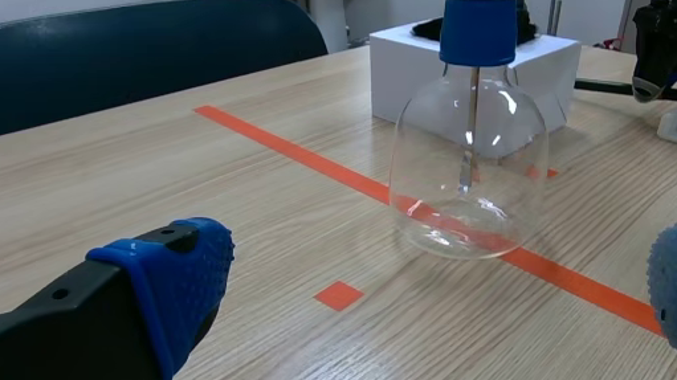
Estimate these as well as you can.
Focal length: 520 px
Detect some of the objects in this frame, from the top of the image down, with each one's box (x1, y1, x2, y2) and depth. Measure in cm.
clear glass bottle: [390, 5, 548, 258]; 27.5 cm
white box: [370, 24, 580, 131]; 45.9 cm

